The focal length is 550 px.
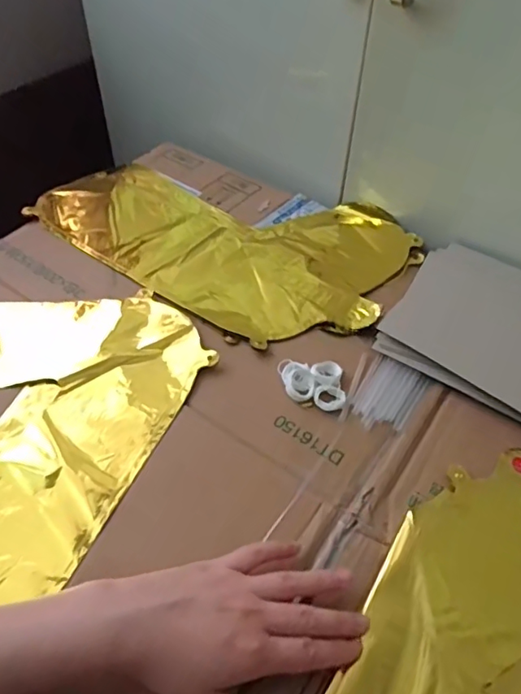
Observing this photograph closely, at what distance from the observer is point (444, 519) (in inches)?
15.72

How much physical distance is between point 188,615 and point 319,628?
82 millimetres

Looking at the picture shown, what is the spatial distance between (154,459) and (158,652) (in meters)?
0.158

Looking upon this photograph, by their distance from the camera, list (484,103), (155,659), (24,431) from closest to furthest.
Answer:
(155,659), (24,431), (484,103)

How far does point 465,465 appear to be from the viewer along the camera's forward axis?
0.436m

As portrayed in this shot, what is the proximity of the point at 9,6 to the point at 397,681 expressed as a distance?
3.607 feet

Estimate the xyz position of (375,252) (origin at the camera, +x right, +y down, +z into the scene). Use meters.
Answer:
(0.127, -0.105, 0.606)

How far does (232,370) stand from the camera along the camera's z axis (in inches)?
19.16

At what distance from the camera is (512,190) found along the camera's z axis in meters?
0.668

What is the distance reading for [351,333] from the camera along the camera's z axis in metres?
0.526

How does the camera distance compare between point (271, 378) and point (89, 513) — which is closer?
point (89, 513)

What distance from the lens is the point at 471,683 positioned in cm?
33.6

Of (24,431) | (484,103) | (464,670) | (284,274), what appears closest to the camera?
(464,670)

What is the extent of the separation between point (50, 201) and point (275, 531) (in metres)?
0.475

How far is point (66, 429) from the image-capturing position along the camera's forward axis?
443 mm

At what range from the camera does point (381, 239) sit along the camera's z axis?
2.046 ft

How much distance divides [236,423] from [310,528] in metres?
0.105

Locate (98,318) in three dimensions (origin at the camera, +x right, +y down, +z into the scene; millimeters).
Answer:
(-154, -27, 521)

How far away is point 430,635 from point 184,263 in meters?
0.406

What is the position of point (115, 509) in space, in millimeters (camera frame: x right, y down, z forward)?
(-108, 120, 406)

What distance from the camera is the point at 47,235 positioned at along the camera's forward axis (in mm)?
612

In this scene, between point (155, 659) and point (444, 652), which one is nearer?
point (155, 659)

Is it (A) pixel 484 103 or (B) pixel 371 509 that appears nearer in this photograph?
(B) pixel 371 509
